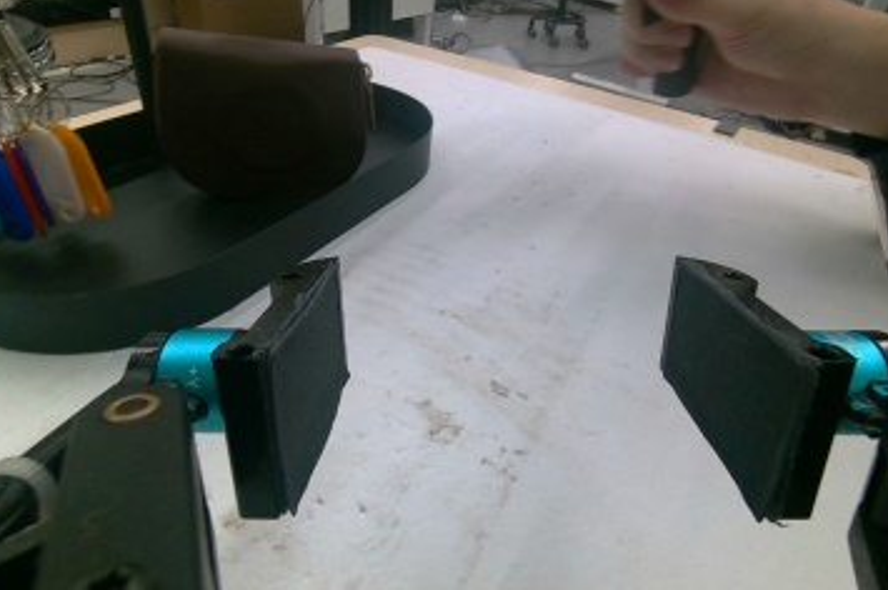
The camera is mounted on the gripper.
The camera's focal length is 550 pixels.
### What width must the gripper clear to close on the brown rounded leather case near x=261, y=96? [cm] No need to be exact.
~11cm

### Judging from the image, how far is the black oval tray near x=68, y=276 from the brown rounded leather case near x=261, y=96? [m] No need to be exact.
~0.13m

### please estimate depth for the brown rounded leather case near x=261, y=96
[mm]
~280mm

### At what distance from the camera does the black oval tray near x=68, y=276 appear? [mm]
~252mm

